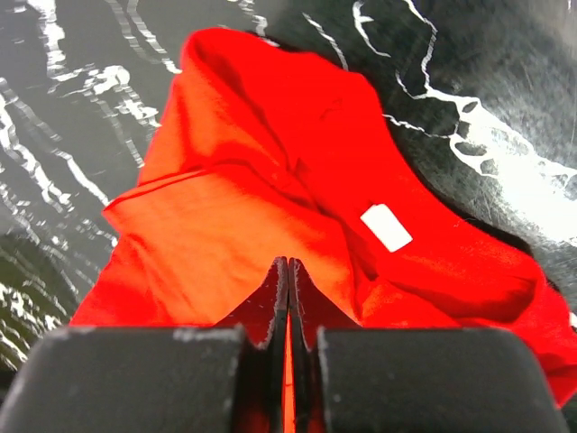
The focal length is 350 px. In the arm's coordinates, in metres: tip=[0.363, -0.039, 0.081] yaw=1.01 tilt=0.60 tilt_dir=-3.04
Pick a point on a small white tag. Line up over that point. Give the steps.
Small white tag: at (380, 218)
Where the gripper would land: (330, 215)
Gap right in the picture: about 0.027 m
Gap up in the picture: about 0.002 m
Picture right, in the arm's axes = (cos(yaw), sin(yaw)) = (cos(1.01), sin(1.01)) = (0.532, 0.847)
Picture up, in the arm's axes = (-sin(yaw), cos(yaw)) = (-0.847, 0.532)
Move = gap right * picture right + gap up * picture up = 0.027 * (0.532, 0.847) + 0.002 * (-0.847, 0.532) = (0.013, 0.024) m
Target = tip + move = (0.363, -0.039) + (0.013, 0.024) = (0.376, -0.015) m
Distance to move = sqrt(0.013^2 + 0.024^2) = 0.027 m
Lined up before the move (within 0.02 m)? 0.027 >= 0.02, so no
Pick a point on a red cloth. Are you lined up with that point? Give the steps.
Red cloth: at (273, 151)
Where the gripper would land: (330, 215)
Gap right in the picture: about -0.032 m
Gap up in the picture: about 0.036 m
Picture right, in the arm's axes = (cos(yaw), sin(yaw)) = (cos(1.01), sin(1.01)) = (0.532, 0.847)
Picture up, in the arm's axes = (-sin(yaw), cos(yaw)) = (-0.847, 0.532)
Move = gap right * picture right + gap up * picture up = -0.032 * (0.532, 0.847) + 0.036 * (-0.847, 0.532) = (-0.048, -0.008) m
Target = tip + move = (0.363, -0.039) + (-0.048, -0.008) = (0.315, -0.047) m
Distance to move = sqrt((-0.048)^2 + (-0.008)^2) = 0.049 m
Lined up (within 0.02 m)? 0.049 >= 0.02, so no
